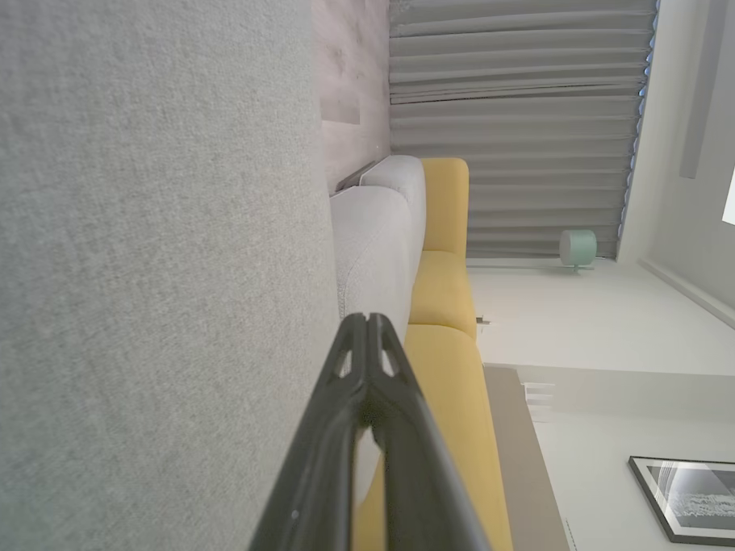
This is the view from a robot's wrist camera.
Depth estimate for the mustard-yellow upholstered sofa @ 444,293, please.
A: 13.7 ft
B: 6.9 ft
B
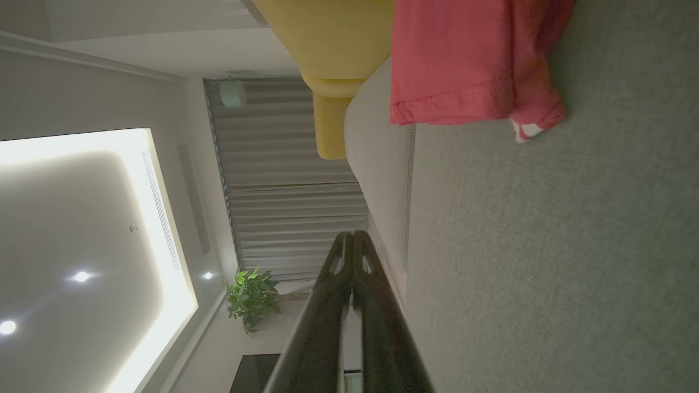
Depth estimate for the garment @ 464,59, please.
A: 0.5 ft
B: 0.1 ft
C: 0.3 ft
A
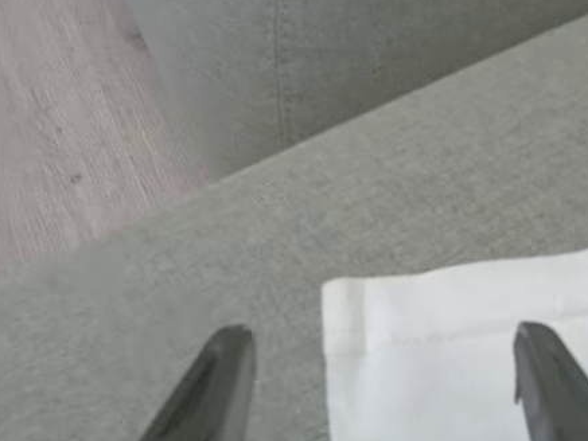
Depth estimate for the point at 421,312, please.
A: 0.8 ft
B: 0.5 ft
B
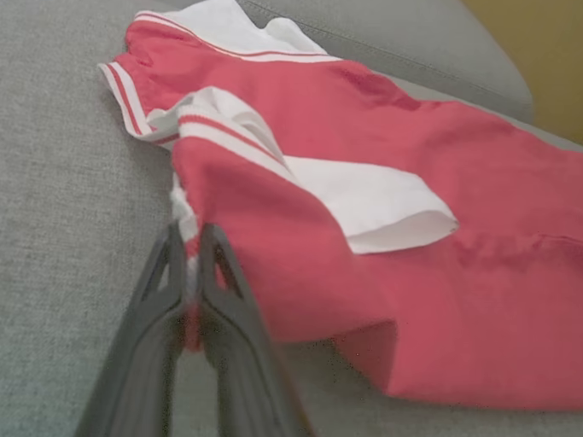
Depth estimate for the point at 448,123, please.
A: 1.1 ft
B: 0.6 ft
A
